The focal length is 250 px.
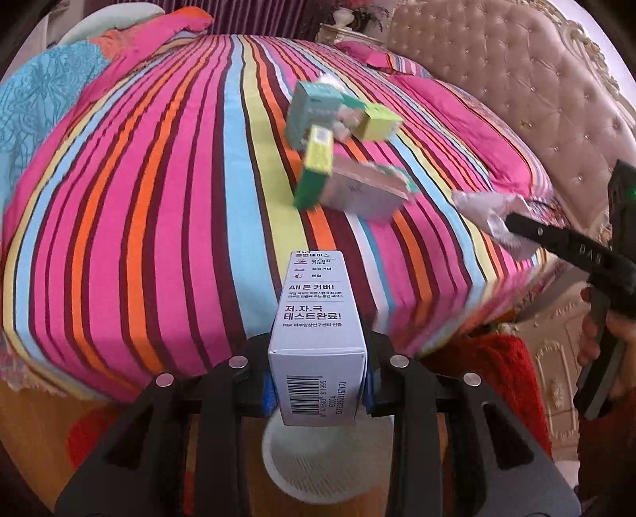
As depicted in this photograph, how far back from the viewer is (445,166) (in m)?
0.40

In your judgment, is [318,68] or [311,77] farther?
[318,68]

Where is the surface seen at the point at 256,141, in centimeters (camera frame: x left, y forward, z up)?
(8.0, 28.1, 15.1)

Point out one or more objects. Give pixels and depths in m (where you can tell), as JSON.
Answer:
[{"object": "white carton", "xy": [316, 338], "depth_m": 0.071}, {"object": "bed", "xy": [159, 191], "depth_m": 0.202}, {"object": "white mesh bin", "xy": [326, 465]}]

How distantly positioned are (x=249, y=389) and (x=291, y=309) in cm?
3.2

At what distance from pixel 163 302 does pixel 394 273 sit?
8.19 inches

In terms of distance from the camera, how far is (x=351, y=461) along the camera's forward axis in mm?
373

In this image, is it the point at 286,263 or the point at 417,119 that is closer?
the point at 286,263

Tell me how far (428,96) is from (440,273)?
0.77m

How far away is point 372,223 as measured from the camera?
0.824ft

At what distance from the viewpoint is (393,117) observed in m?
0.34

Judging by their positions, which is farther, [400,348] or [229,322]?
[400,348]

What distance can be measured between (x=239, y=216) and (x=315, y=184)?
0.243 ft

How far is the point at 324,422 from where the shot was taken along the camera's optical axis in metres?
0.08

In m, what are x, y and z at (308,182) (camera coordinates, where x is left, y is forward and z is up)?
(0.008, 0.206, 0.067)

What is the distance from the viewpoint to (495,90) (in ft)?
2.08

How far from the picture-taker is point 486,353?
0.33 metres

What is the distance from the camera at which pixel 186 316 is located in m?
0.16
